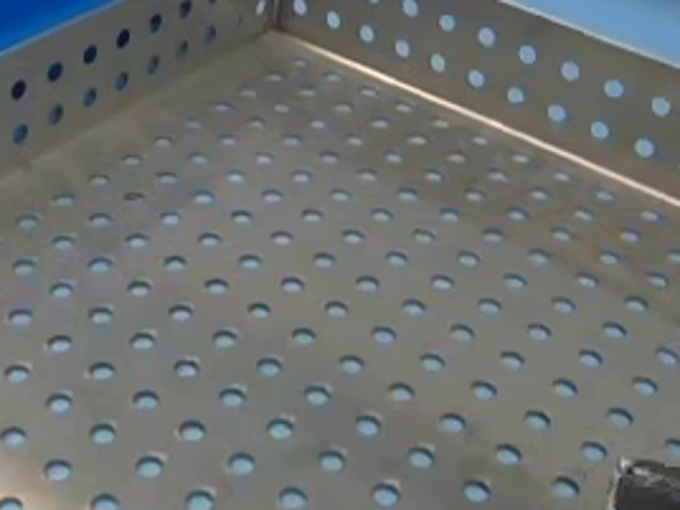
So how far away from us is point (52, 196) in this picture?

I'd say 0.317 m.

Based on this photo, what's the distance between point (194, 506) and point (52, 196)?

It's about 0.128 m.

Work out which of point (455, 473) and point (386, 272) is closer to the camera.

I'd say point (455, 473).

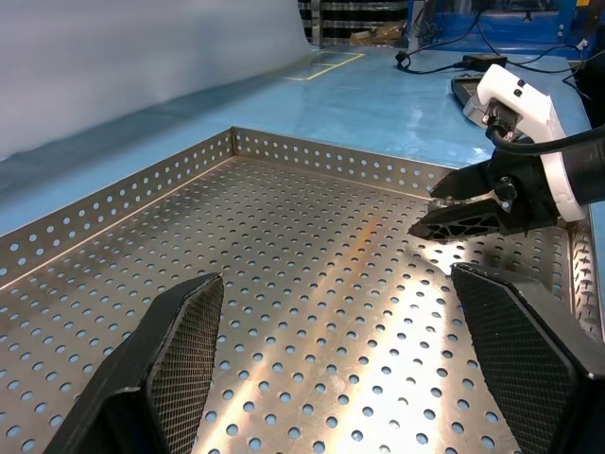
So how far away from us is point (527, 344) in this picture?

I'd say 0.071 m.

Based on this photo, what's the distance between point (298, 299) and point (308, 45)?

It's about 1.049 m.

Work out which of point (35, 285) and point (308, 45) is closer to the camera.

I'd say point (35, 285).

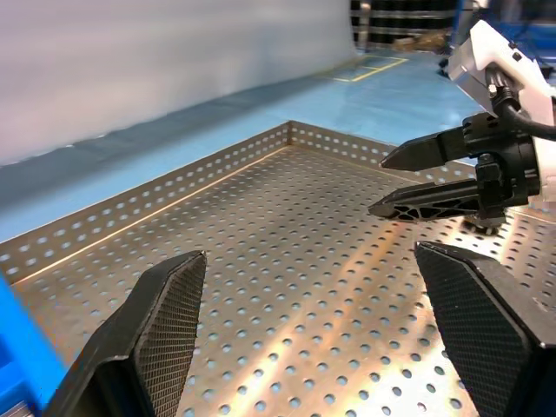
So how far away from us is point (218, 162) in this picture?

I'd say 0.435 m.

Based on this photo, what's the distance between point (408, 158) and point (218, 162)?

It's about 0.234 m.

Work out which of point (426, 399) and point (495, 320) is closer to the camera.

I'd say point (495, 320).

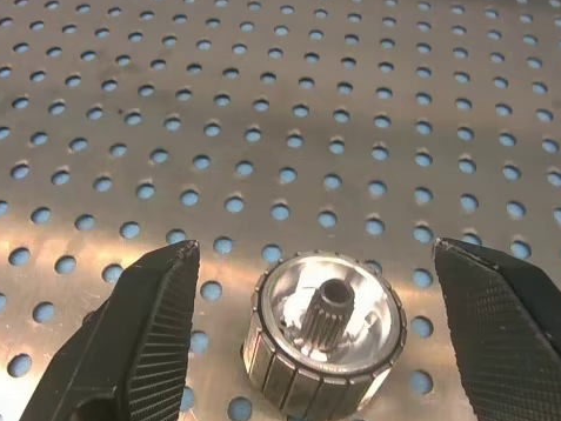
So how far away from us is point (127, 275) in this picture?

I'd say 0.081 m.

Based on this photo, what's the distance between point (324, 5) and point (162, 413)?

It's about 0.260 m.

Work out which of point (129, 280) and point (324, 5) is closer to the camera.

I'd say point (129, 280).

